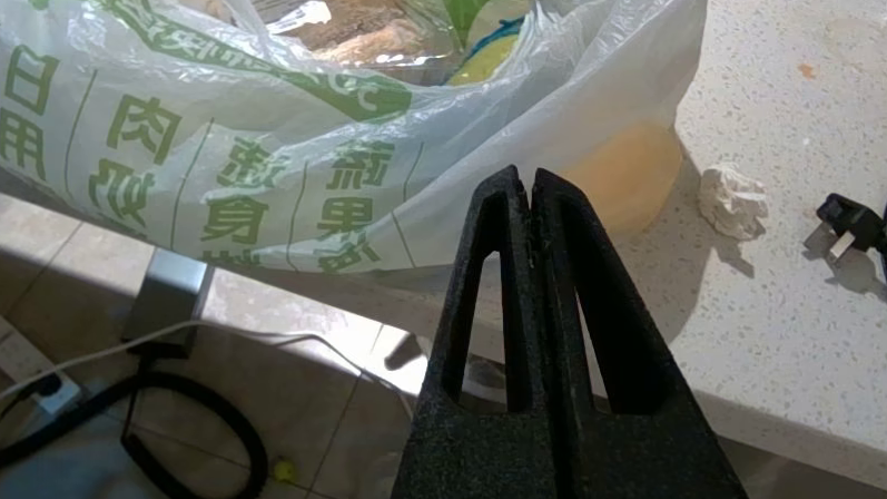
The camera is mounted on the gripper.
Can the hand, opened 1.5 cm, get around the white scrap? nope
